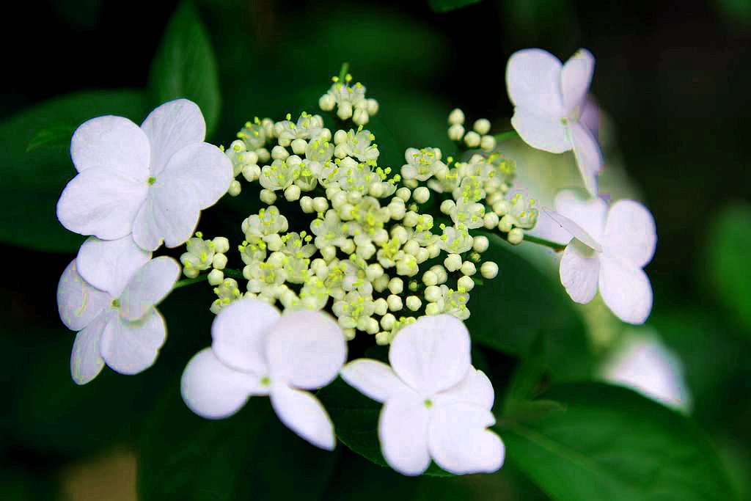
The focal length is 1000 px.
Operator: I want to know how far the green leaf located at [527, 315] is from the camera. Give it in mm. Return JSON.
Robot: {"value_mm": 214}
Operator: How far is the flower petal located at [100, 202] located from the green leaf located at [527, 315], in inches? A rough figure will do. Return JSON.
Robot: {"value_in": 4}
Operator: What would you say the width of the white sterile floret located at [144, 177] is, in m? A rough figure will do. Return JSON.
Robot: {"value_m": 0.03}
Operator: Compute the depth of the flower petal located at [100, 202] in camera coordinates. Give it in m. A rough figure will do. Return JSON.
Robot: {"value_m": 0.17}
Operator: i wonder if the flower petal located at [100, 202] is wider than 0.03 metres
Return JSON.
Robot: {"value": false}
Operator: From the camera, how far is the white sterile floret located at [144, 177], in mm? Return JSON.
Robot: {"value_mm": 173}
